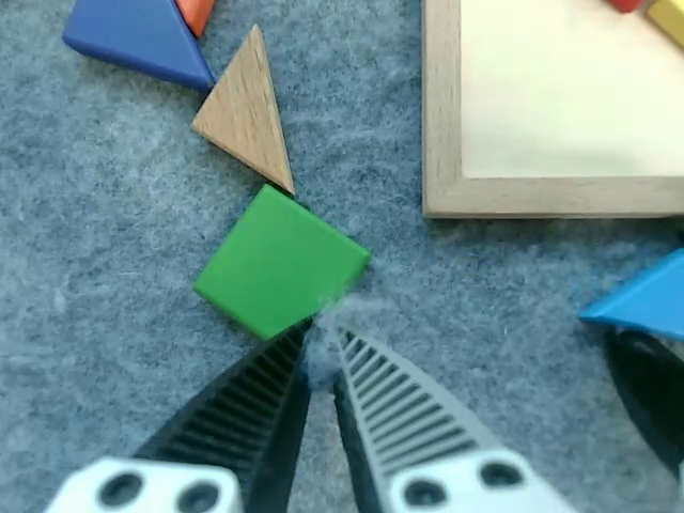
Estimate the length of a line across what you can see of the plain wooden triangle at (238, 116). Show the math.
True size ≈ 2.4 cm
Endpoints: (193, 126), (277, 108)
Size in the image = sqrt((277 - 193)^2 + (126 - 108)^2) = 86 px
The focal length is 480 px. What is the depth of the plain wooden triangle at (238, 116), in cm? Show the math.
Distance from the camera = focal length * true size / size in the image = 480 * 2.4 / 86 = 13.4 cm
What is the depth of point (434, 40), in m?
0.133
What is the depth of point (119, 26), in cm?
13.8
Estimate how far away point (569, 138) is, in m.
0.135
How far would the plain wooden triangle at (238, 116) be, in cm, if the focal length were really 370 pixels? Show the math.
Distance from the camera = focal length * true size / size in the image = 370 * 2.4 / 86 = 10.3 cm
